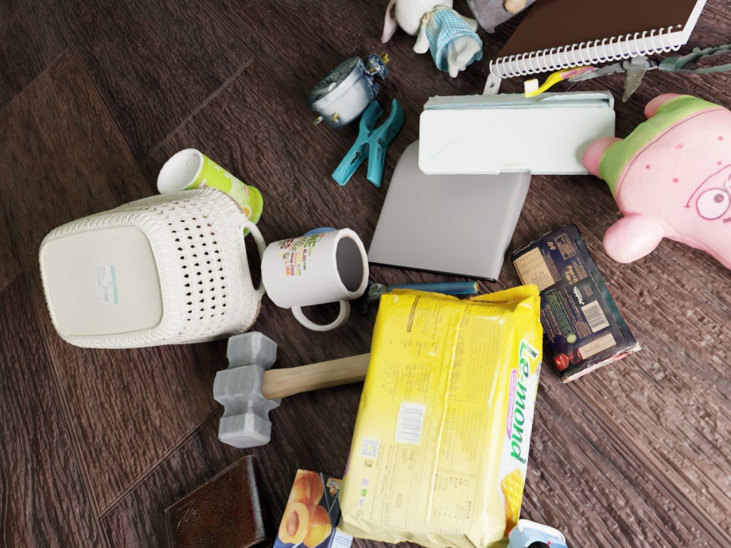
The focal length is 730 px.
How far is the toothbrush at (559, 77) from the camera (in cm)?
77.1
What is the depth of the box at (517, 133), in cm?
76.4
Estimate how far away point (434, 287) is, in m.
0.761
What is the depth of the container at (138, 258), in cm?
84.9
